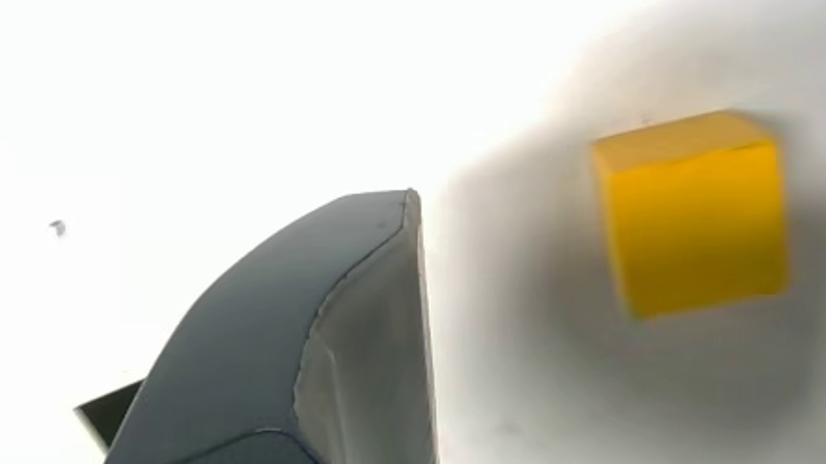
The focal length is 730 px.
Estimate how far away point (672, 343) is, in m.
0.233
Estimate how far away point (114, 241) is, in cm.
24.2
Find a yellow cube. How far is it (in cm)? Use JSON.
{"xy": [692, 209], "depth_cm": 17.9}
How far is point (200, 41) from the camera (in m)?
0.215
